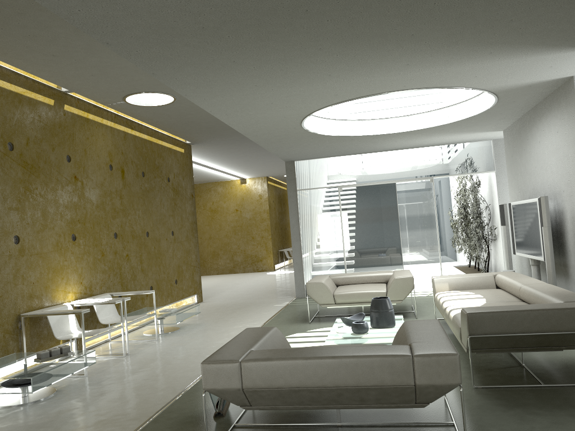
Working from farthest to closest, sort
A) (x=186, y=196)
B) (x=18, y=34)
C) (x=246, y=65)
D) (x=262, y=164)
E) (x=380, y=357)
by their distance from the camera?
(x=262, y=164)
(x=186, y=196)
(x=18, y=34)
(x=246, y=65)
(x=380, y=357)

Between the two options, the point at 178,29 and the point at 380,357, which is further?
the point at 178,29

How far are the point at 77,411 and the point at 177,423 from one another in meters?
1.00

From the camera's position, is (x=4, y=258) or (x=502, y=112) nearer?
(x=4, y=258)

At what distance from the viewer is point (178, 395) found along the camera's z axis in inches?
165

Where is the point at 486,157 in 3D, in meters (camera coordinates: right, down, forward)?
(3.67, -1.06, 9.18)

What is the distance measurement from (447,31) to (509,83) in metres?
2.03

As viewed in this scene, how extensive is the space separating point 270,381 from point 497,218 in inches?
302

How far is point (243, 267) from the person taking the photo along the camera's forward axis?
685 inches

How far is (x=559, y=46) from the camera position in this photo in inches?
168

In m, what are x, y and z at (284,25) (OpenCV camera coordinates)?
(-0.02, -1.29, 3.39)

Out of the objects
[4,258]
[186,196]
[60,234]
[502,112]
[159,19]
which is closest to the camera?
[159,19]

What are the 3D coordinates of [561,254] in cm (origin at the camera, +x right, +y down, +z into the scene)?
(334, 48, 607)

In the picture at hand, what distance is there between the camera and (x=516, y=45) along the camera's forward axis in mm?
4161

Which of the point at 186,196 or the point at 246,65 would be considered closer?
the point at 246,65

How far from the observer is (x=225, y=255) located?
17529 mm

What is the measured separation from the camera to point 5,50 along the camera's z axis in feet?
16.0

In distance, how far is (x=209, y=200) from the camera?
58.0ft

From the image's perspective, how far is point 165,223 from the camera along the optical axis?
8.96m

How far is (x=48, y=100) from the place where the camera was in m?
6.00

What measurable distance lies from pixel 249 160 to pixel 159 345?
7.76 metres

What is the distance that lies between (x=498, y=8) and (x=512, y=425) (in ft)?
8.94

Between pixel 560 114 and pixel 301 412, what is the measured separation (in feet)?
14.8
